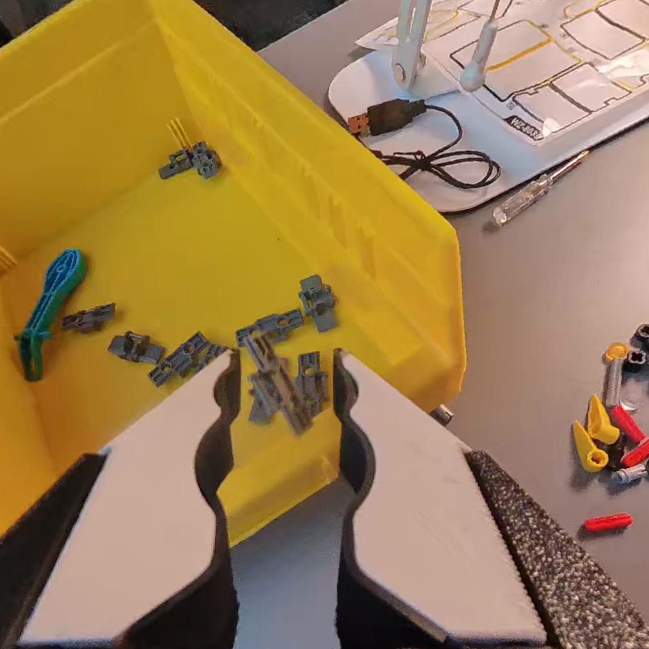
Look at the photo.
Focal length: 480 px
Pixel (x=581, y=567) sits 0.07 meters from the camera.
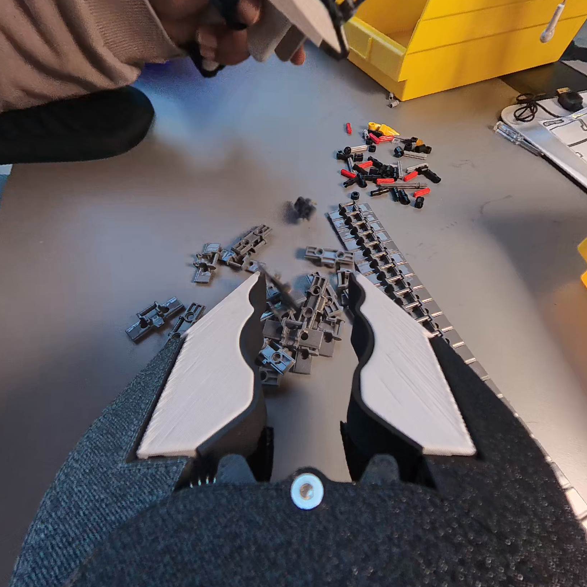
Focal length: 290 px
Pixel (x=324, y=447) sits 0.15 meters from the camera.
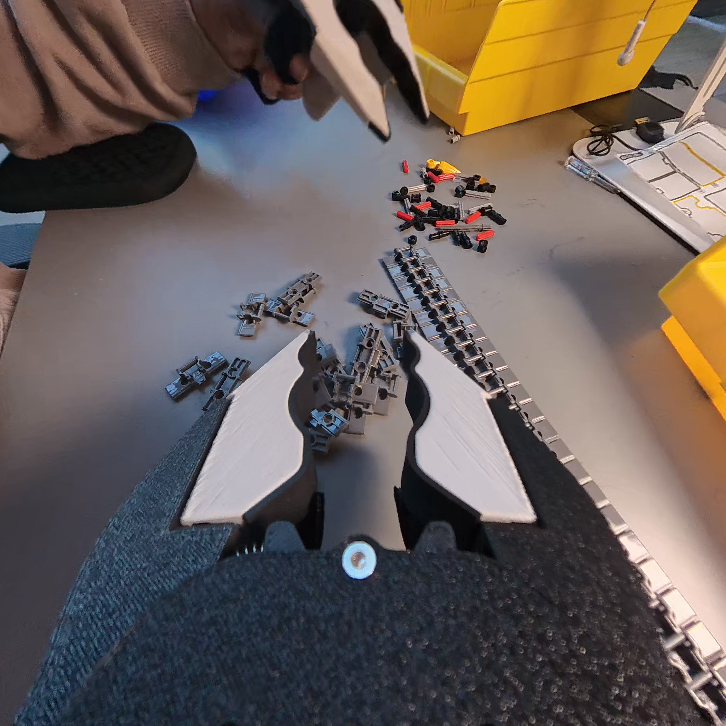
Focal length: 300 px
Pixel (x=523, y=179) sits 0.30 meters from the camera.
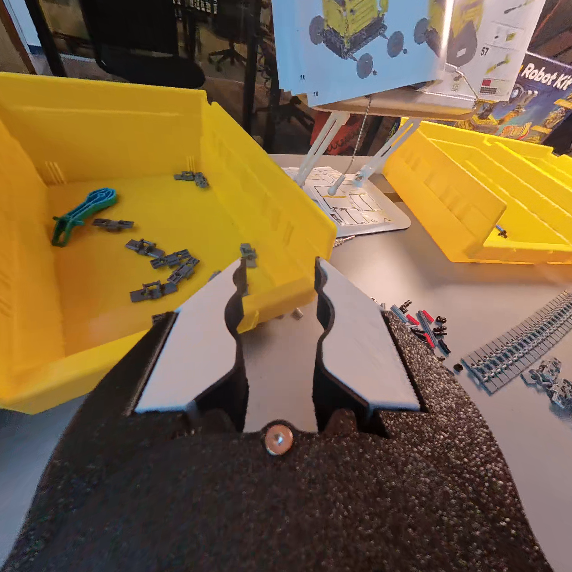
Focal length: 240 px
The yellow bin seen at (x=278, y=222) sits 0.24 meters from the camera.
